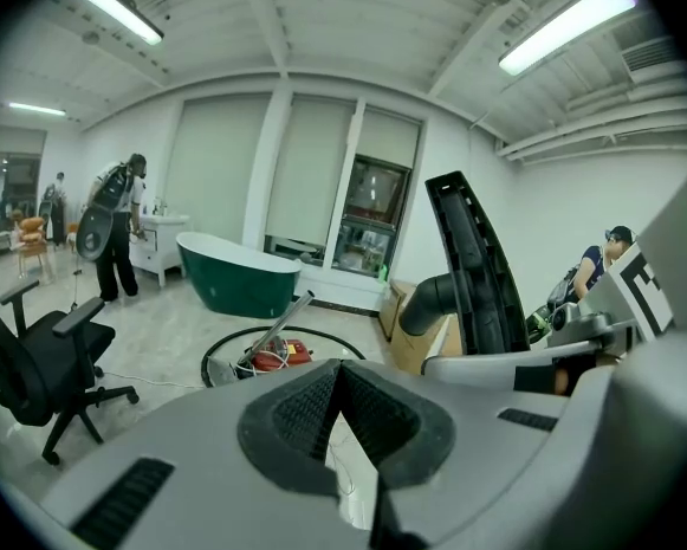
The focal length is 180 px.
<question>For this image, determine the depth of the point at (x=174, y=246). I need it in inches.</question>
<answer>It's about 64.1 inches away.</answer>
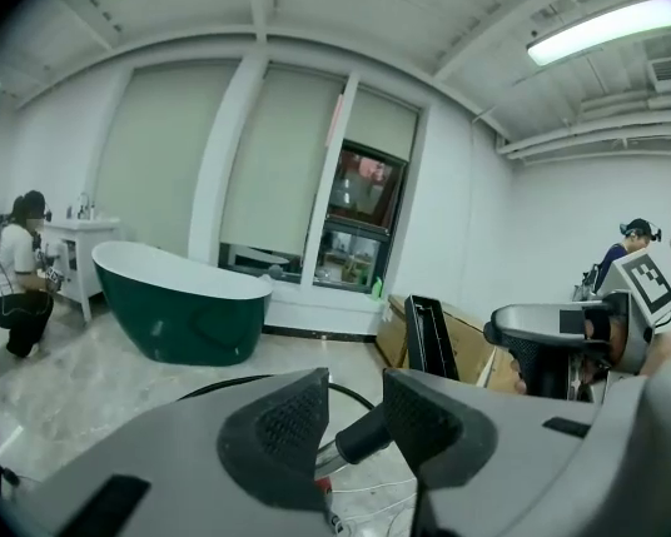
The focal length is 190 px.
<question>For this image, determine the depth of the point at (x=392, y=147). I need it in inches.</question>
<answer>It's about 65.4 inches away.</answer>
